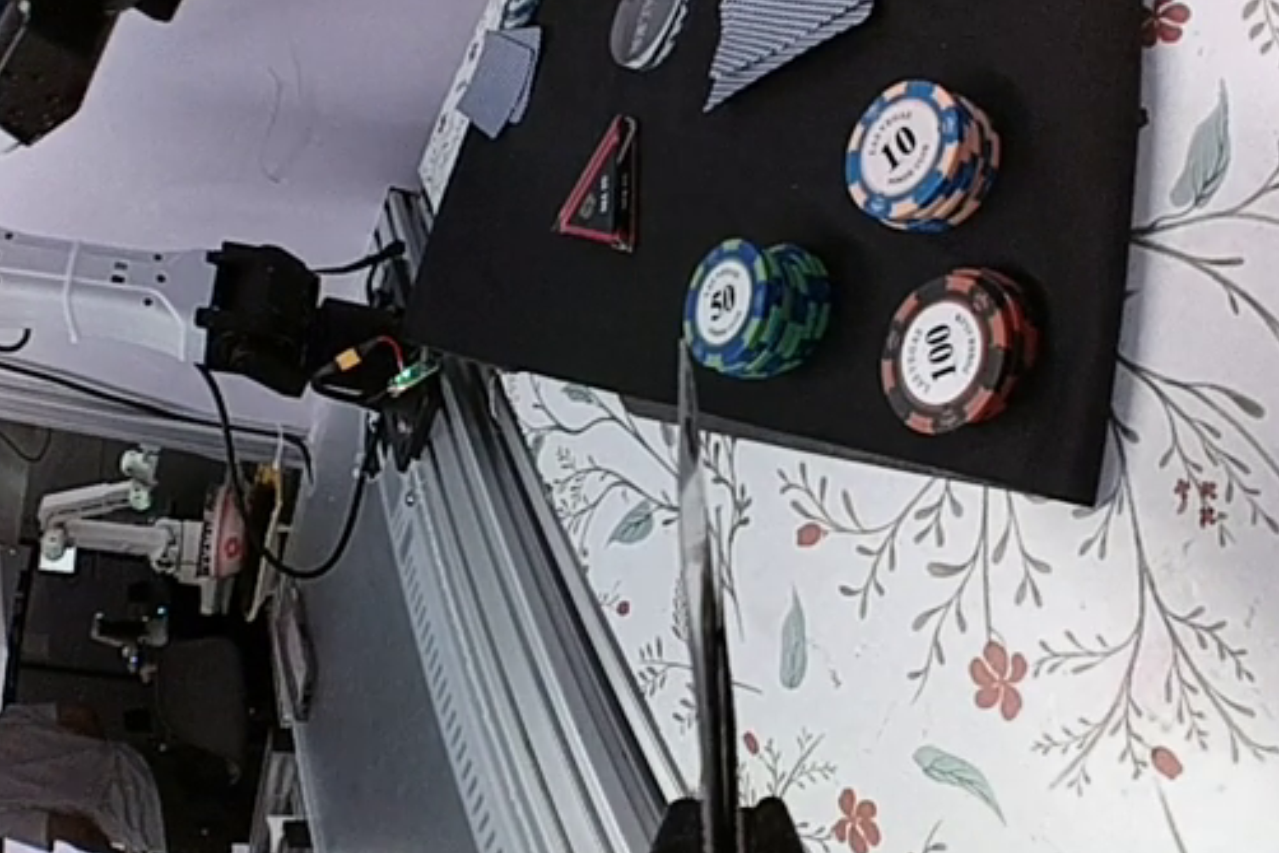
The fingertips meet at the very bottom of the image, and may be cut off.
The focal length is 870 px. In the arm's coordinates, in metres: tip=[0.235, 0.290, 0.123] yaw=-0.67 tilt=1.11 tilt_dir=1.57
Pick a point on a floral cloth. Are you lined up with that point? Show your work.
Floral cloth: at (1175, 742)
Where the gripper would land if it went straight down: (1147, 732)
Offset right in the picture ≈ 0.007 m
Offset up in the picture ≈ -0.002 m
Picture right, in the arm's axes = (cos(yaw), sin(yaw)) = (cos(-0.67), sin(-0.67)) = (0.784, -0.621)
Picture up, in the arm's axes = (-sin(yaw), cos(yaw)) = (0.621, 0.784)
Move = offset right × picture right + offset up × picture up = 0.007 × (0.784, -0.621) + (-0.002) × (0.621, 0.784) = (0.004, -0.006) m
Target = tip + move = (0.235, 0.290) + (0.004, -0.006) = (0.239, 0.284) m
Length of the move = √(0.004² + (-0.006)²) = 0.007 m
Lined up (within 0.02 m)? 0.007 < 0.02, so yes
